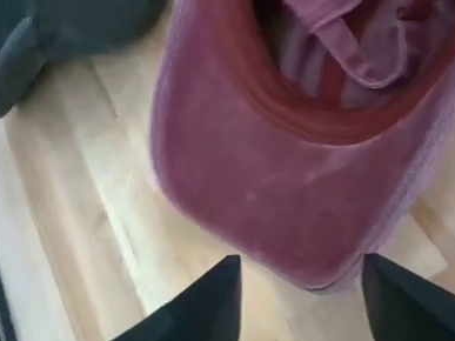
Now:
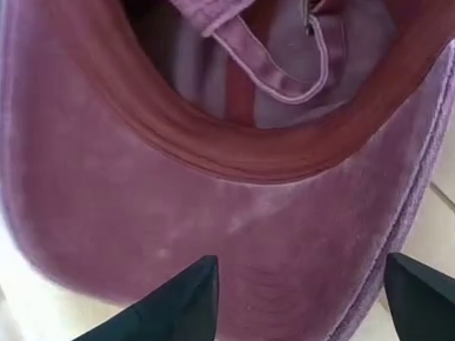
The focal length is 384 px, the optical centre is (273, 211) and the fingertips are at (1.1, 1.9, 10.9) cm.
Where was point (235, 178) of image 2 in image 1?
[316, 140]
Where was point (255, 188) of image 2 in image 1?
[329, 148]
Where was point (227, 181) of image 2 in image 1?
[309, 143]
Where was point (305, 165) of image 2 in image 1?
[368, 131]
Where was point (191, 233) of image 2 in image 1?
[275, 182]
